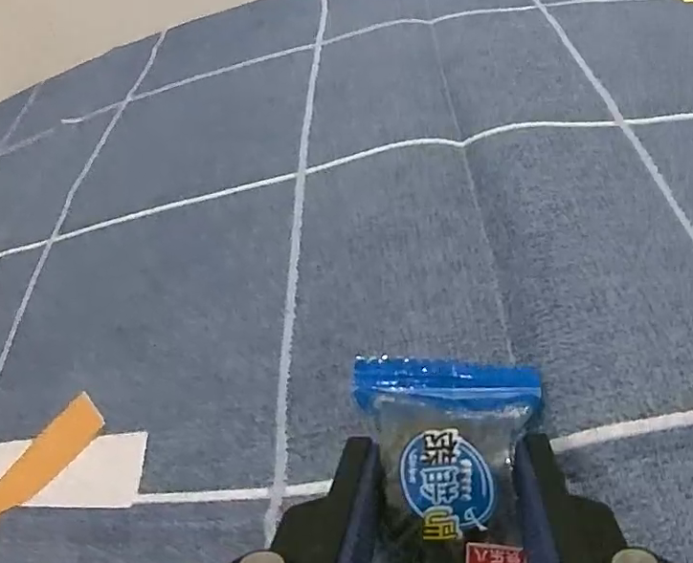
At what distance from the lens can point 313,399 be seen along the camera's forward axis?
153 mm

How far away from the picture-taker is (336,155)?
228 millimetres

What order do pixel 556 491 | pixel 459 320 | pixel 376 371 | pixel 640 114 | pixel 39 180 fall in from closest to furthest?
pixel 556 491, pixel 376 371, pixel 459 320, pixel 640 114, pixel 39 180

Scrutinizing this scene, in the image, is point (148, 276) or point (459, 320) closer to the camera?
point (459, 320)

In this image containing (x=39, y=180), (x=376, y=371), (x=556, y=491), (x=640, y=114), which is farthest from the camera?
(x=39, y=180)

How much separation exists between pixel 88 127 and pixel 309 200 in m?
0.202

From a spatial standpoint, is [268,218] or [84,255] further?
[84,255]

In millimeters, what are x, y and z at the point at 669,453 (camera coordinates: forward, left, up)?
(113, -71, -39)

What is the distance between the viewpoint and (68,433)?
0.557 feet

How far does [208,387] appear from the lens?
16.6 centimetres

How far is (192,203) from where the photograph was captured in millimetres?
234

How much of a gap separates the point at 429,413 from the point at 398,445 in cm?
1.0

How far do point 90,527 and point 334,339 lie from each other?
89 millimetres

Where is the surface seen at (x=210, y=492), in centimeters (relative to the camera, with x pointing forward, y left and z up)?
(14.2, 3.6, -5.3)

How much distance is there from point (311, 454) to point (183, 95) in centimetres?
24.6

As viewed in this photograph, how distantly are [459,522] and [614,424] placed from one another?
0.044m

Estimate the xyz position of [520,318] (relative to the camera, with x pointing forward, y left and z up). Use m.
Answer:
(0.151, -0.046, -0.010)

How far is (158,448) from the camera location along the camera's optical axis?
15.6 centimetres

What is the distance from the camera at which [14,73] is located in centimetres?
43.6

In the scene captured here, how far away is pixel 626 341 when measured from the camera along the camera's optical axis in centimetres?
13.6

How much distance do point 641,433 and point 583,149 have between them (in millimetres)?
111

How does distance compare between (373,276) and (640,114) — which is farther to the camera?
(640,114)

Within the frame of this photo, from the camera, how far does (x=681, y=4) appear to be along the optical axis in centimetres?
25.7
